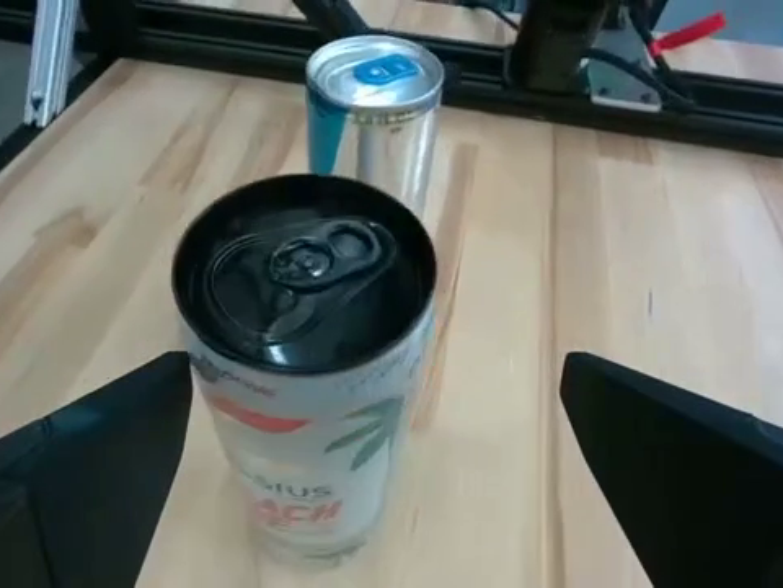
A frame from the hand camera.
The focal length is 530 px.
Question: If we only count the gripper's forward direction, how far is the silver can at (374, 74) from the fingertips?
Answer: About 0.120 m along the axis.

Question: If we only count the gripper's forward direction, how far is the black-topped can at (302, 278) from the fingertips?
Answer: About 0.006 m along the axis.

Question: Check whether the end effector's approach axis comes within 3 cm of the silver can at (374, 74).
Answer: no

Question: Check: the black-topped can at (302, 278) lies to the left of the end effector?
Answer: yes

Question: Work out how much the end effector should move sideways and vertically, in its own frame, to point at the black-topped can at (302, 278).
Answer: Move 0.018 m left and 0.020 m up.

